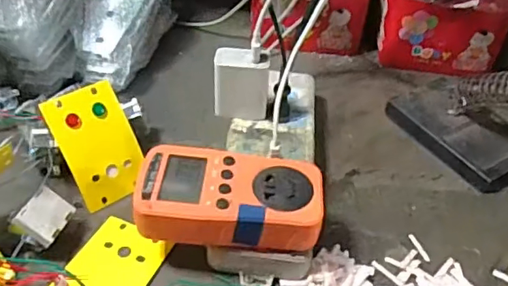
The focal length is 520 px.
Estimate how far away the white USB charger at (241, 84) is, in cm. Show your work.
Endpoints: (242, 48), (242, 119)
Actual size ≈ 6.3 cm
Apparent size = 119 − 48 = 71 px
Distance from the camera = focal length × actual size ÷ apparent size = 520 × 6.3 ÷ 71 = 46.1 cm
